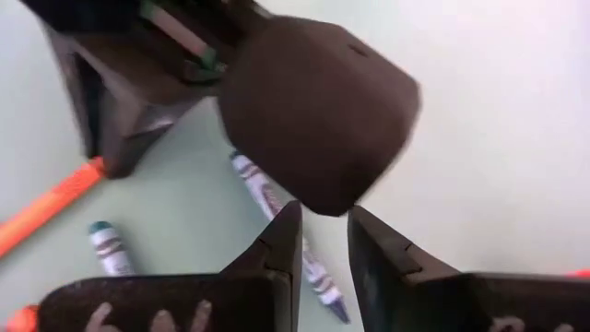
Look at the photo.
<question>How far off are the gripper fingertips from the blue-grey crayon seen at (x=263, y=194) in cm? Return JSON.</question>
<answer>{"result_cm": 4.3}</answer>
